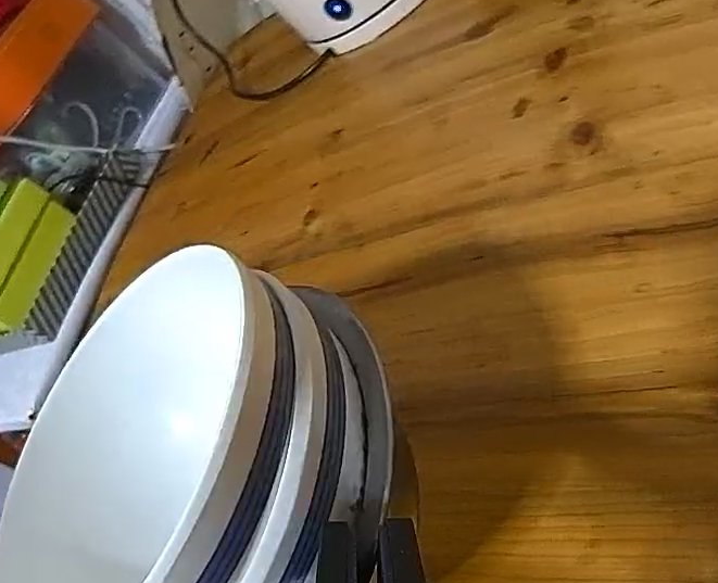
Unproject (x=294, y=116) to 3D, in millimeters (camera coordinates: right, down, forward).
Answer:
(-47, -132, 490)

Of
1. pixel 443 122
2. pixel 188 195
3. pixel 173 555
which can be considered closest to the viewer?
pixel 173 555

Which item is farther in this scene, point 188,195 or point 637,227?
point 188,195

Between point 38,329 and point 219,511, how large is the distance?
57.1 cm

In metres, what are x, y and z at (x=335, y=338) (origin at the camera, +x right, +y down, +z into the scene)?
(-0.005, 0.010, 0.148)

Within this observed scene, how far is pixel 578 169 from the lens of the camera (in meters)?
0.27

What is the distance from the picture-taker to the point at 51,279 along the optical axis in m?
0.61

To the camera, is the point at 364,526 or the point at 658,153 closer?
the point at 364,526

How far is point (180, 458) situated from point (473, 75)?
27.6 centimetres

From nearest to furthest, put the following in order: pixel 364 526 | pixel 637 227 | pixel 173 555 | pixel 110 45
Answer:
pixel 173 555
pixel 364 526
pixel 637 227
pixel 110 45

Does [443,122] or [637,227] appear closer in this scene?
[637,227]

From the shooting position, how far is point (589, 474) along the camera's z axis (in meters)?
0.20

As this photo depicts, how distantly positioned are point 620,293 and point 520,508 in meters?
0.08

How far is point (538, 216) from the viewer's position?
0.898ft

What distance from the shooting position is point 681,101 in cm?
25.3

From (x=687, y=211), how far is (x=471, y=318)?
96 mm

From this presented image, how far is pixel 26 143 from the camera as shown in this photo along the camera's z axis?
68.1 cm

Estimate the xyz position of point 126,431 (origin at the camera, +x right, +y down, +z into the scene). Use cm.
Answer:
(-6.9, 4.0, 18.6)

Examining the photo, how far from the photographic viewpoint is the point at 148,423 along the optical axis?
7.29 inches

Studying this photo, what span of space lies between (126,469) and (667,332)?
177mm

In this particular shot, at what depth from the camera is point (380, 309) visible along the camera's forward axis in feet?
1.01

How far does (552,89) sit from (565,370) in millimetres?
157

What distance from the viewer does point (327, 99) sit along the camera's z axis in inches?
18.50
